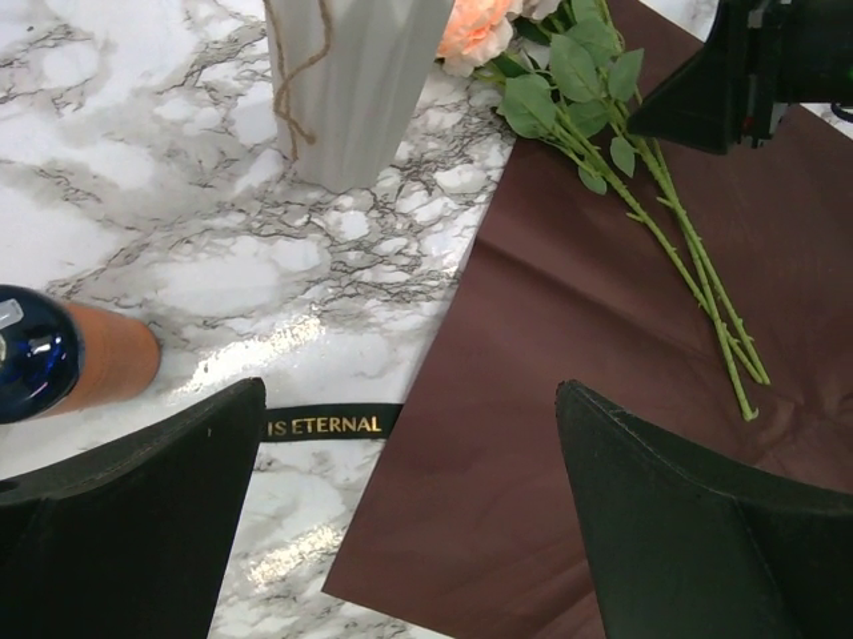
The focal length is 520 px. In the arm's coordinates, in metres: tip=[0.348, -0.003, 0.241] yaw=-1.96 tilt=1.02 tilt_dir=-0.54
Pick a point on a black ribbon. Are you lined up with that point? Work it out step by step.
Black ribbon: at (317, 422)
Where the gripper would land if lowered straight down: (348, 391)
Error right in the picture ≈ -0.020 m
Error up in the picture ≈ -0.021 m
Picture right, in the arm's axes = (cos(yaw), sin(yaw)) = (cos(-1.96), sin(-1.96)) = (-0.379, -0.925)
Picture up, in the arm's axes = (-sin(yaw), cos(yaw)) = (0.925, -0.379)
Move = error right · picture right + error up · picture up = -0.020 · (-0.379, -0.925) + (-0.021) · (0.925, -0.379) = (-0.012, 0.026) m
New position = tip + move = (0.348, -0.003) + (-0.012, 0.026) = (0.336, 0.023) m
Distance to move = √((-0.012)² + 0.026²) = 0.029 m
Lined up (within 0.02 m)? 0.029 ≥ 0.02, so no
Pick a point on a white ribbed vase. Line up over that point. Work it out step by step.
White ribbed vase: at (353, 100)
Where the gripper would land if lowered straight down: (348, 391)
Error right in the picture ≈ -0.010 m
Error up in the picture ≈ 0.133 m
Picture right, in the arm's axes = (cos(yaw), sin(yaw)) = (cos(-1.96), sin(-1.96)) = (-0.379, -0.925)
Picture up, in the arm's axes = (-sin(yaw), cos(yaw)) = (0.925, -0.379)
Move = error right · picture right + error up · picture up = -0.010 · (-0.379, -0.925) + 0.133 · (0.925, -0.379) = (0.127, -0.041) m
New position = tip + move = (0.348, -0.003) + (0.127, -0.041) = (0.475, -0.044) m
Distance to move = √(0.127² + (-0.041)²) = 0.133 m
Lined up before the move (within 0.02 m)? 0.133 ≥ 0.02, so no
